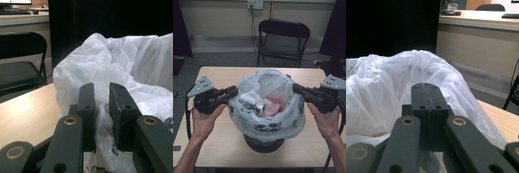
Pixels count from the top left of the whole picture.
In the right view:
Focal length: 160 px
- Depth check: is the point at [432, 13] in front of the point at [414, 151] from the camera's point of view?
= no
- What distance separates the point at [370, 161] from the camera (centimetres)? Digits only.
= 4.7
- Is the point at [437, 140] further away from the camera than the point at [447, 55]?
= no
